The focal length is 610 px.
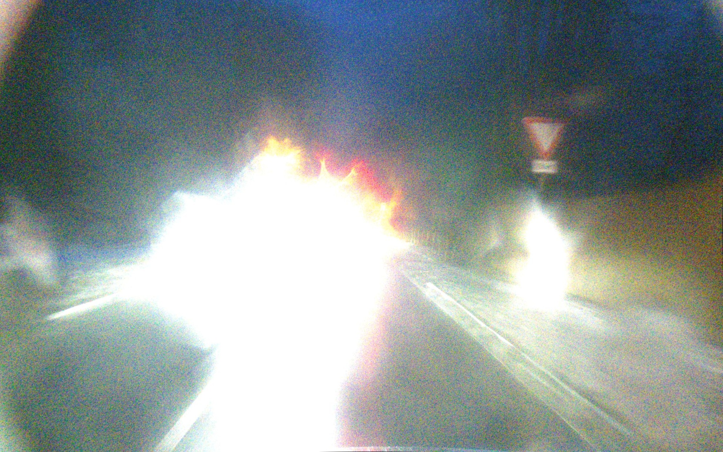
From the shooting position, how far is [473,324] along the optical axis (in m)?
9.10

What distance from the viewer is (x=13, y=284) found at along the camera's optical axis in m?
10.9

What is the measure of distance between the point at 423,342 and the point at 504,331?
3.80ft

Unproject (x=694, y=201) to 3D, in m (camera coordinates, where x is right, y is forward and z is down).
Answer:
(4.52, 8.39, -0.28)

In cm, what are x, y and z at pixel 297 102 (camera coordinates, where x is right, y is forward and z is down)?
(-473, 4108, -769)

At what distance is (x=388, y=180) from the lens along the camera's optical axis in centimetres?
5527

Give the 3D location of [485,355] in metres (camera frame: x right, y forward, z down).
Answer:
(1.40, 7.16, 1.50)

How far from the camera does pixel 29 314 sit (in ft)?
29.5

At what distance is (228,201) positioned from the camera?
4847 cm

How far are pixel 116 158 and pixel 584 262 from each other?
38992 millimetres

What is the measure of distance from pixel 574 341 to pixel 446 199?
37.2 meters

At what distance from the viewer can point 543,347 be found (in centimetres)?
698

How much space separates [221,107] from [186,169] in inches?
221

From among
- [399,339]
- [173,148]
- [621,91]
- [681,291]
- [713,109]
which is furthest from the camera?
[173,148]

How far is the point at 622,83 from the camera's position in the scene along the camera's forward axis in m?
19.4

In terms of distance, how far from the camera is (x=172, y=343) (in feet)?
25.0

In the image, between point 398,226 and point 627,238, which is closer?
point 627,238

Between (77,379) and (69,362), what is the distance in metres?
0.85

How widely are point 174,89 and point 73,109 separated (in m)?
5.51

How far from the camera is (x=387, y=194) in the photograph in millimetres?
55398

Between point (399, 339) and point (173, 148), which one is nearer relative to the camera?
point (399, 339)

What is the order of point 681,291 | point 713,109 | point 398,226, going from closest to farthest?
1. point 681,291
2. point 713,109
3. point 398,226
